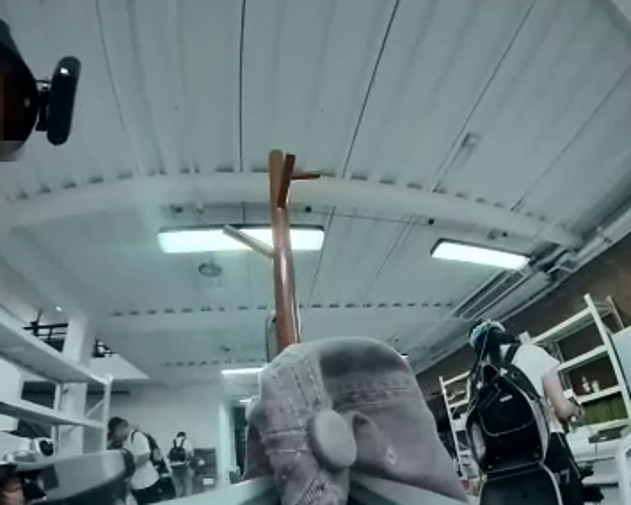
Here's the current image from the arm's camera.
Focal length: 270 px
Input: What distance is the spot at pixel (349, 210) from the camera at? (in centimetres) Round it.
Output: 231cm
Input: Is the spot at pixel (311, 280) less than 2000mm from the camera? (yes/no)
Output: no
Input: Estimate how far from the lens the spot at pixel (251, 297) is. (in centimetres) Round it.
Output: 315cm
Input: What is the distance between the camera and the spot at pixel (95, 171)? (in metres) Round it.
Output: 1.70m
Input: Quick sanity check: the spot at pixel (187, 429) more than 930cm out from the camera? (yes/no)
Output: no
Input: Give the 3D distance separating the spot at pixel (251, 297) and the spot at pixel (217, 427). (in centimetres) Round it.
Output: 275cm
